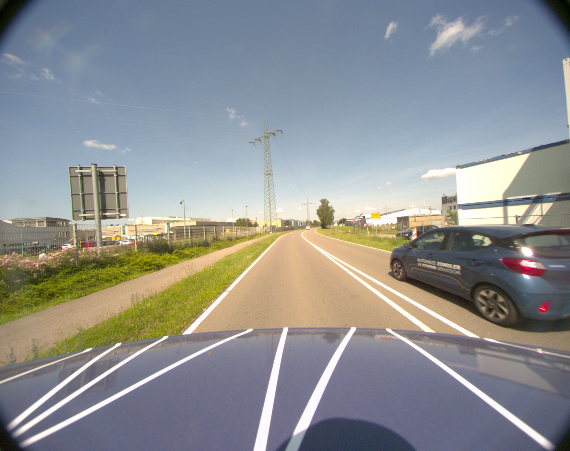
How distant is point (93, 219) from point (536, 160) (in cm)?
2184

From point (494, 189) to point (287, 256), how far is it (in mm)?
13300

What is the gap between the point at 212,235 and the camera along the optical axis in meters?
18.2

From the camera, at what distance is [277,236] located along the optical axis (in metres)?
31.8

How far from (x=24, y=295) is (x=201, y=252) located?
8839mm

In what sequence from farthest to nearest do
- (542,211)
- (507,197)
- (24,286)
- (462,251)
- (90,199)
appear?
(507,197) → (542,211) → (90,199) → (24,286) → (462,251)

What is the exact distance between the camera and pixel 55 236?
5847mm

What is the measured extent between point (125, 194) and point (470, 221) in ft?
65.4

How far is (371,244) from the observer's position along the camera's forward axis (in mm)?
14749

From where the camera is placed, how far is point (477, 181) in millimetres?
12952

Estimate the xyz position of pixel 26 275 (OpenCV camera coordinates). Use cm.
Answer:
(-708, 131, 545)

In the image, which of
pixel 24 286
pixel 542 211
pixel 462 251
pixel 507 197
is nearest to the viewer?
pixel 462 251

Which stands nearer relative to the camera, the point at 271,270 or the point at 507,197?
the point at 271,270

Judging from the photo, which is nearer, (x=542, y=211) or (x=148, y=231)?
(x=148, y=231)

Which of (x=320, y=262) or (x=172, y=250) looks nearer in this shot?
(x=320, y=262)

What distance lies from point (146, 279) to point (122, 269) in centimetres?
123

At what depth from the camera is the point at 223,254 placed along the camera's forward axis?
45.4 ft

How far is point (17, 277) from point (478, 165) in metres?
21.4

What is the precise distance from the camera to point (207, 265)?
9.83m

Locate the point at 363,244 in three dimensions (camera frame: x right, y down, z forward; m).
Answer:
(6.02, 1.33, 15.60)

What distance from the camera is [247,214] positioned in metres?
30.6

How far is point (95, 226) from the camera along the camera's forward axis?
326 inches

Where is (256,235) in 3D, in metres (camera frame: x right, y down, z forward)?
(-5.81, 1.56, 39.30)
